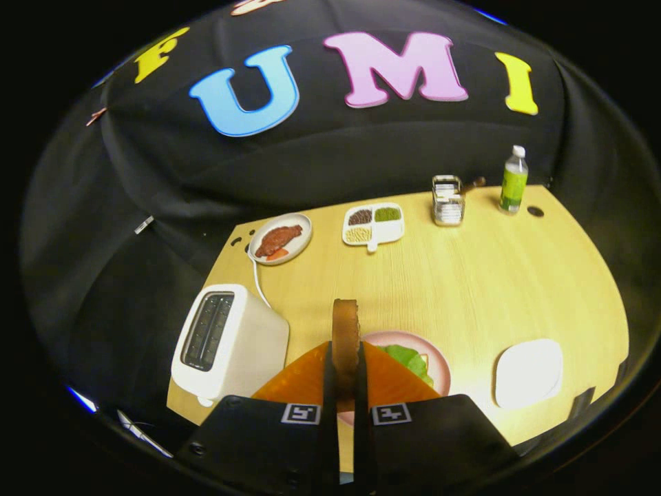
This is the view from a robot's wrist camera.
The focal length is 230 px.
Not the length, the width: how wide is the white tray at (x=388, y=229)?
0.157 meters.
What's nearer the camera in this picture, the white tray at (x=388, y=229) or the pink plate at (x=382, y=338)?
The pink plate.
